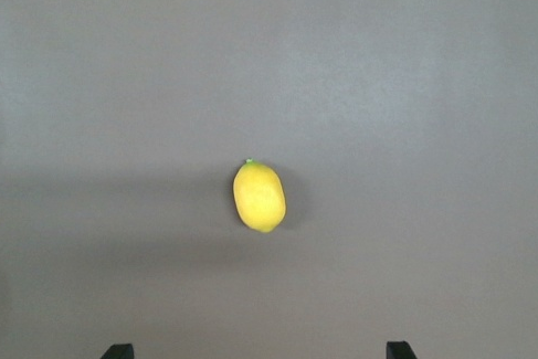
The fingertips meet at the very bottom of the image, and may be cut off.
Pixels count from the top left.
What is the lemon located at <259, 193>'s position relative to the fingertips, in the tool frame? 2.3 centimeters left, 1.9 centimeters up, 34.8 centimeters forward
